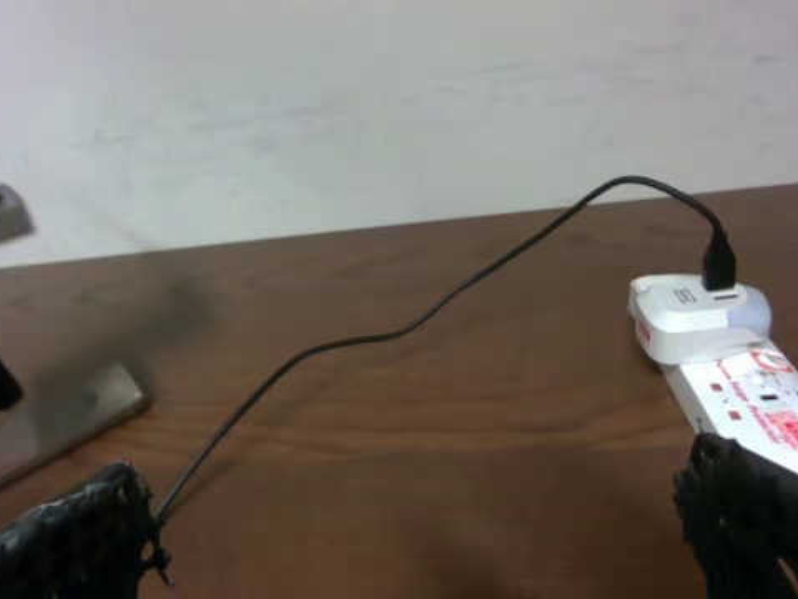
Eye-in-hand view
(1) How far must the end effector move forward until its tips are level with the white adapter located at (x=750, y=401) in inches?
Solution: 6.5 inches ahead.
(2) How far must I translate sideways so my jaws align with the white adapter located at (x=750, y=401) in inches?
Solution: It's 7.4 inches right.
